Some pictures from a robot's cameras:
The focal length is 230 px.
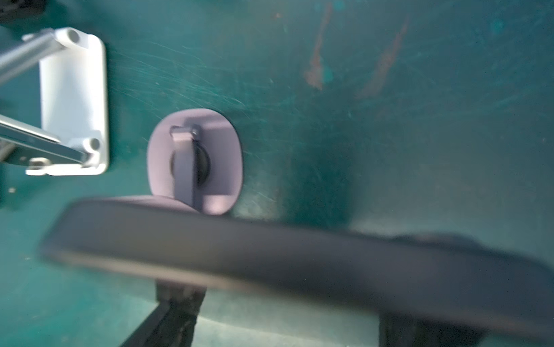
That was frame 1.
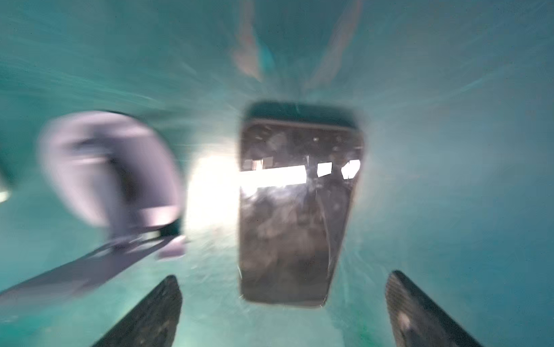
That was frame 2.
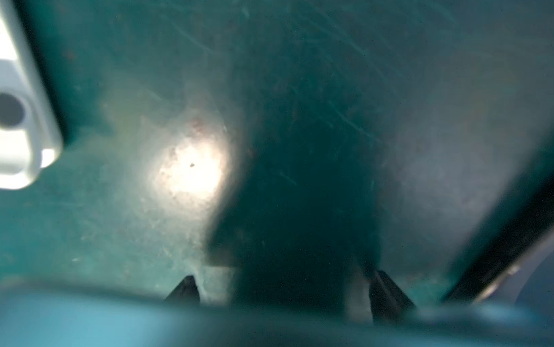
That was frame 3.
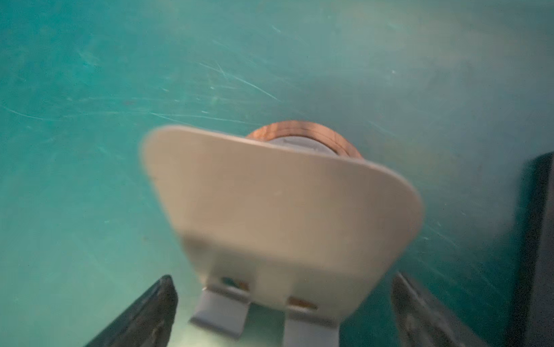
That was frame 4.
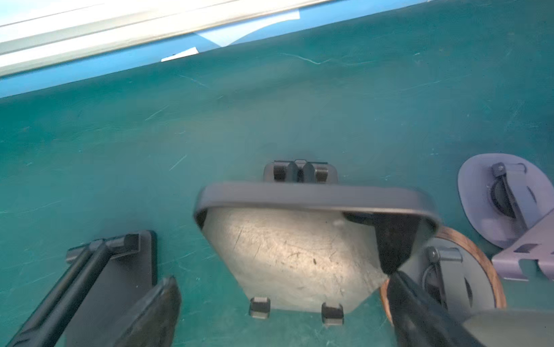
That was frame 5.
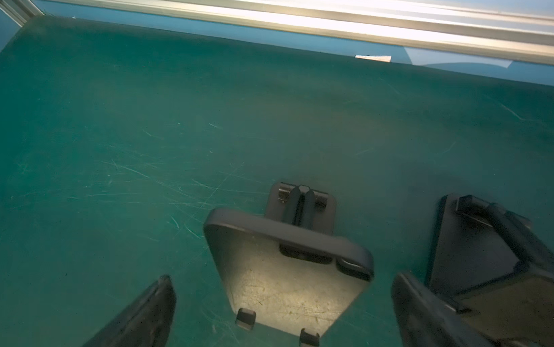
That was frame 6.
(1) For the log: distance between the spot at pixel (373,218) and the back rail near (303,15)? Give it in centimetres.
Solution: It comes to 21.9 cm.
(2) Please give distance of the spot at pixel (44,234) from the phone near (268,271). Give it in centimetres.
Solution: I'd say 29.0 cm.
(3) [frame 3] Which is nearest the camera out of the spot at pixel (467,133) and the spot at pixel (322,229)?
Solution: The spot at pixel (467,133).
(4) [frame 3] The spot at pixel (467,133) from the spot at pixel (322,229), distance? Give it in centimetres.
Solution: About 5.4 cm.
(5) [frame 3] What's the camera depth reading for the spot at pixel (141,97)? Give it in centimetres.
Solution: I'd estimate 7.2 cm.
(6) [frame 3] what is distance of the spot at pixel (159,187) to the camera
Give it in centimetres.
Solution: Close to 8.7 cm.
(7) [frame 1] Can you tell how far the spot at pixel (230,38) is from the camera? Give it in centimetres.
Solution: It's roughly 17.0 cm from the lens.
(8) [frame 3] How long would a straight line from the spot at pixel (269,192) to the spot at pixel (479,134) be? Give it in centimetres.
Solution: Roughly 6.7 cm in a straight line.
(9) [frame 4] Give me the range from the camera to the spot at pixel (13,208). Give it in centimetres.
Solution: Roughly 15.2 cm from the viewpoint.
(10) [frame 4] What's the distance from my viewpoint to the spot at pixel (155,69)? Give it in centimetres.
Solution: About 16.9 cm.
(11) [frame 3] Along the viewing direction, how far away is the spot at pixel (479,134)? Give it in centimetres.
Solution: The spot at pixel (479,134) sits about 6.8 cm away.
